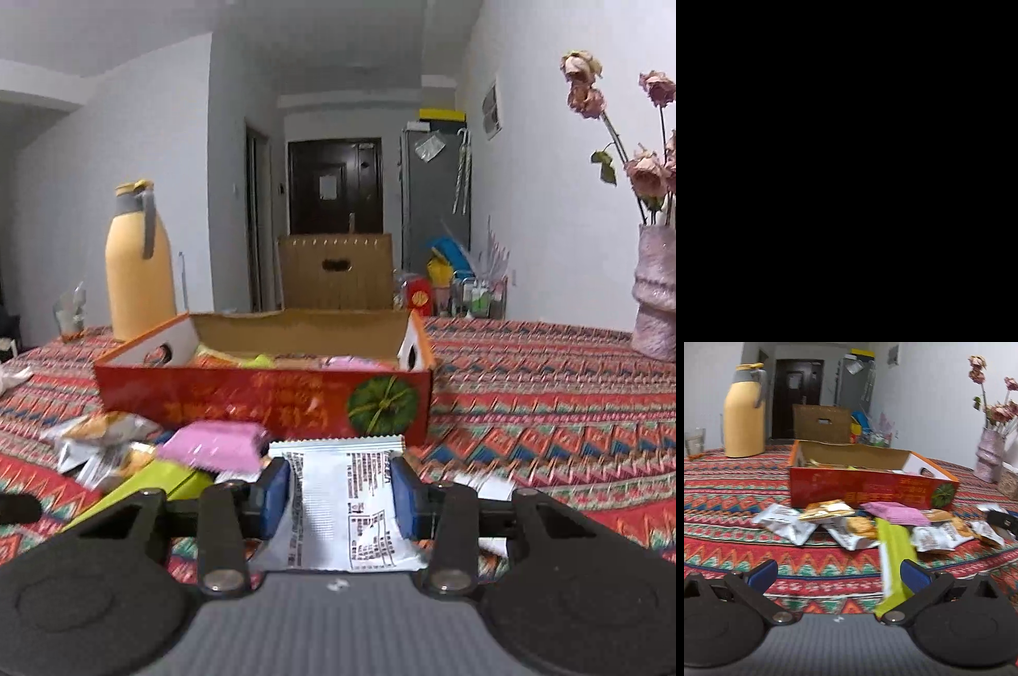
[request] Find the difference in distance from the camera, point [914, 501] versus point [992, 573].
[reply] 12.1 cm
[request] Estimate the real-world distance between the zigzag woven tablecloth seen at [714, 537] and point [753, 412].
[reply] 43.7 cm
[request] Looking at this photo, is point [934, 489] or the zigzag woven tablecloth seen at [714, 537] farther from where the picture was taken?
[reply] point [934, 489]
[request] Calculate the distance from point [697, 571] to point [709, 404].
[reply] 294.2 cm
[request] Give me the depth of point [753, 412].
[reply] 47.3 cm
